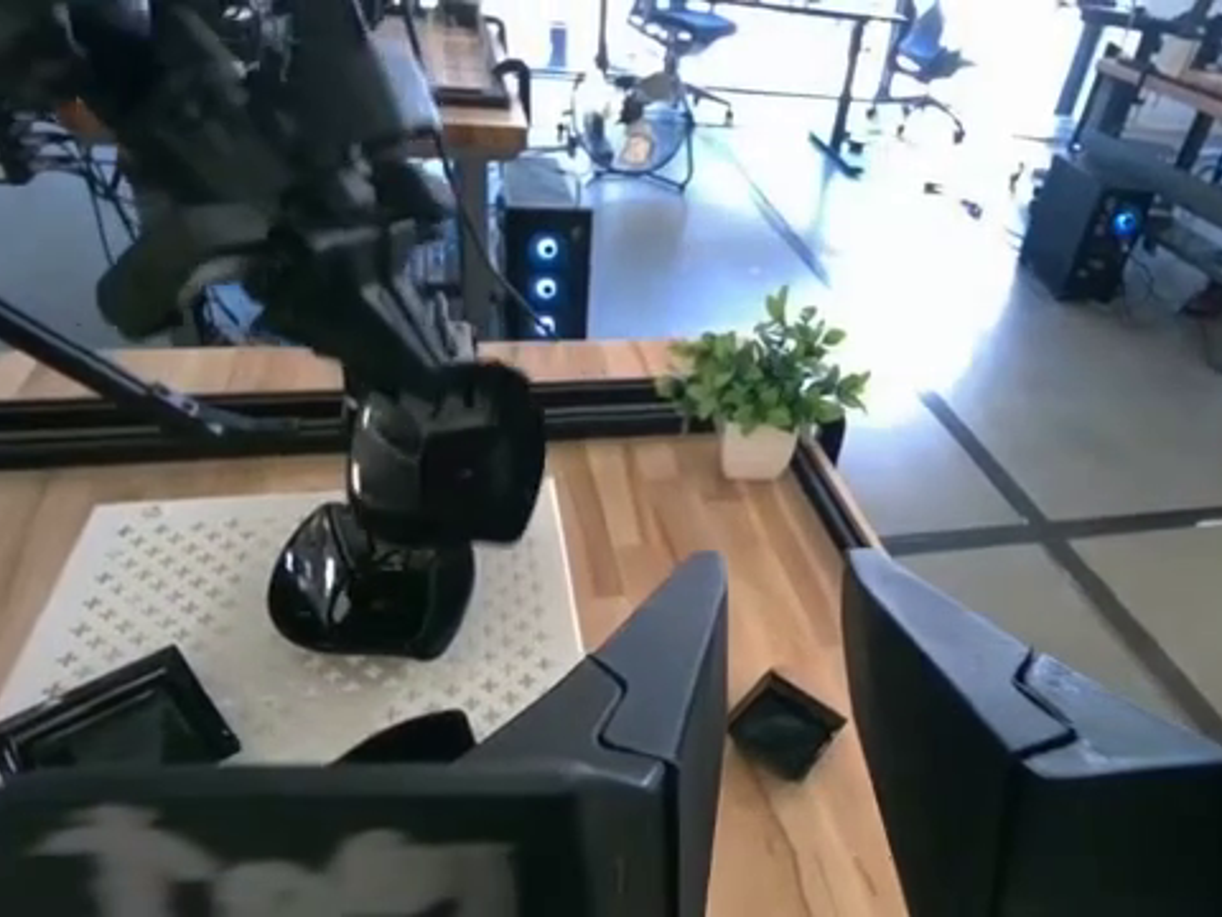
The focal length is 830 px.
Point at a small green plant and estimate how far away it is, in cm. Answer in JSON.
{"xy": [759, 380], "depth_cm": 68.0}
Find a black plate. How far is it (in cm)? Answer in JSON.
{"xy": [136, 717], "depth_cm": 31.1}
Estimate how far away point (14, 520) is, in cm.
60.3
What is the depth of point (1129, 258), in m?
3.437
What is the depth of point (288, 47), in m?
0.305
